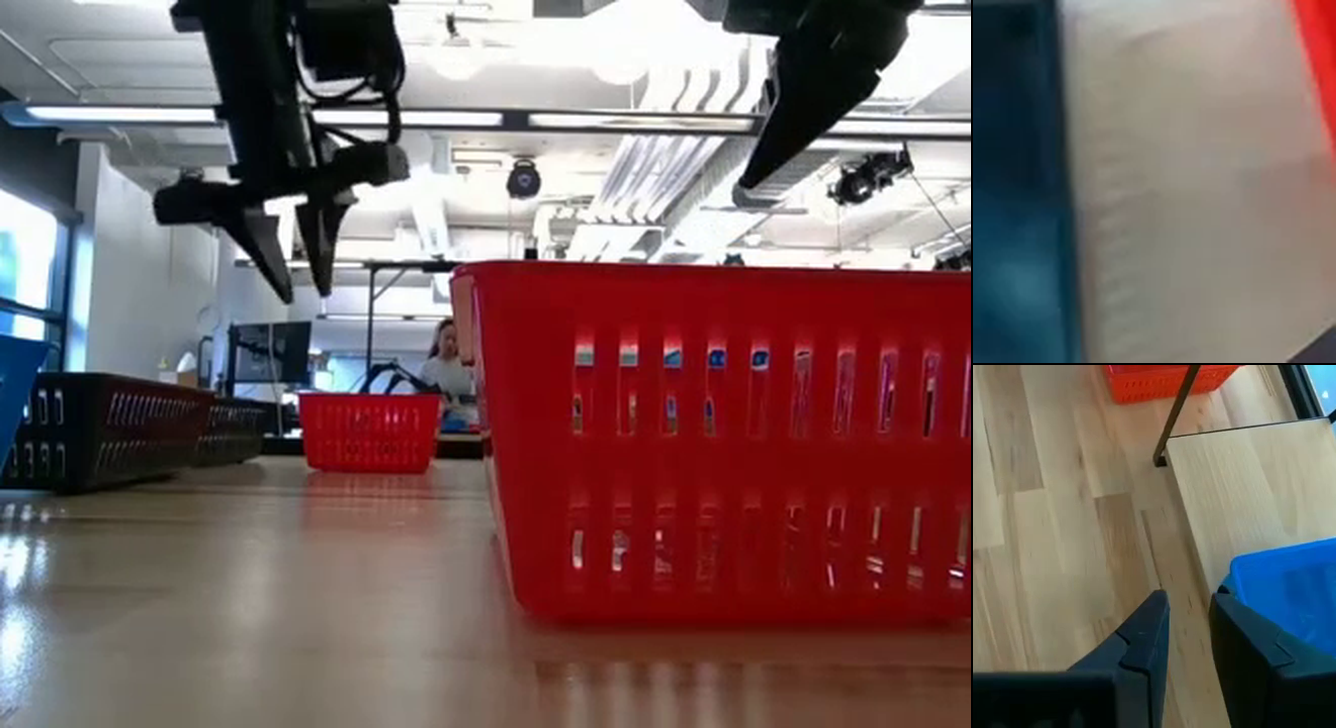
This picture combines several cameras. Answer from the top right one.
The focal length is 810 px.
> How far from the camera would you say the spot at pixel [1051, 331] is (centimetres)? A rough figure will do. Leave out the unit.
25
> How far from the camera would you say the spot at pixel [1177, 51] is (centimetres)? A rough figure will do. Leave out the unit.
24
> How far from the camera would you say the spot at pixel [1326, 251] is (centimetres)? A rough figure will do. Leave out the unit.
23
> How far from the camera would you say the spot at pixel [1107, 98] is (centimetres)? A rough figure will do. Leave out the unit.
25
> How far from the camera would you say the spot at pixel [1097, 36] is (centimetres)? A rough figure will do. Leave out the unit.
25
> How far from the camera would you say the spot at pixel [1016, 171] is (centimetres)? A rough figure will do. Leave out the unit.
25
